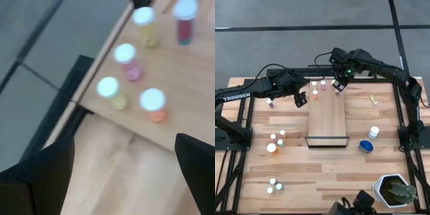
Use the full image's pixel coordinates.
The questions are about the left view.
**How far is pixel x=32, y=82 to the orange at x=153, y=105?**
157 cm

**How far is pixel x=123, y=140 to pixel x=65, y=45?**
148 cm

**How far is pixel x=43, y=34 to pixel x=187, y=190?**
182 cm

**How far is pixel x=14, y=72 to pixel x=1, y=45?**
42 cm

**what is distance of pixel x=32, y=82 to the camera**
161 cm

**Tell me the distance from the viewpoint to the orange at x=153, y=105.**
21 cm

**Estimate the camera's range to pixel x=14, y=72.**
173 cm

